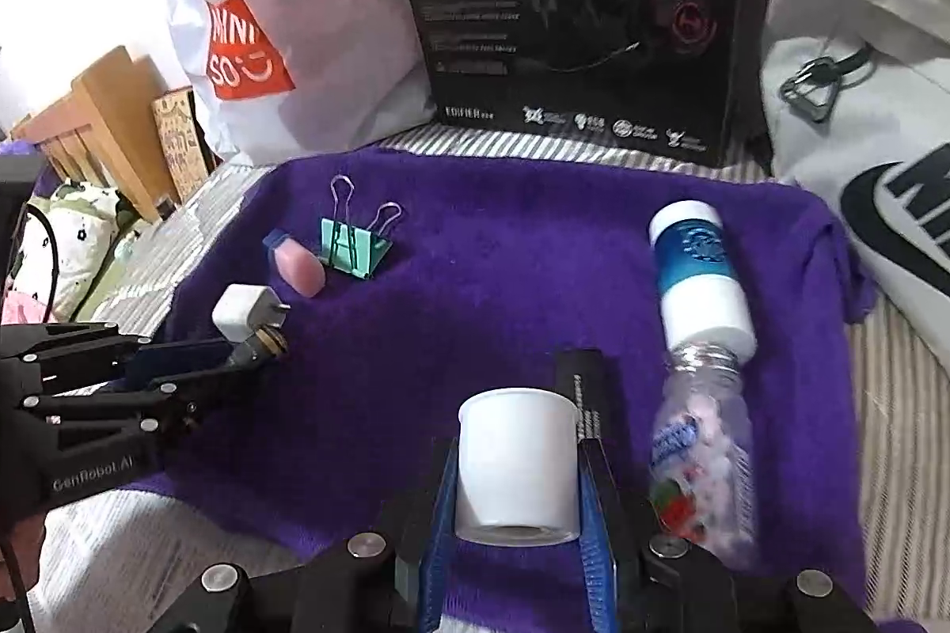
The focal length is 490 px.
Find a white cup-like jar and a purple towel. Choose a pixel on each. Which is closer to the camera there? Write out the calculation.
White cup-like jar: at (518, 464), depth ≈ 10.0 cm
Purple towel: at (508, 281), depth ≈ 24.2 cm
Compare the depths: 10.0 < 24.2
Closer: white cup-like jar
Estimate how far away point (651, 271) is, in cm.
23.3
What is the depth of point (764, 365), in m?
0.19
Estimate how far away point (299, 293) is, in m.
0.26
